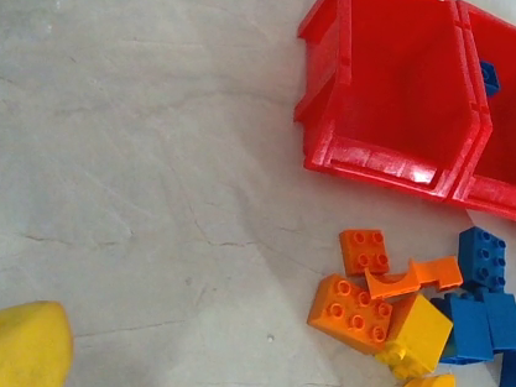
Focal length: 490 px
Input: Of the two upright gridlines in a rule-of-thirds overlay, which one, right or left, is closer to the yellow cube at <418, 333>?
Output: Right.
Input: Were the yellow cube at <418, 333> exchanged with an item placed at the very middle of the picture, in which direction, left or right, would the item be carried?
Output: Right.
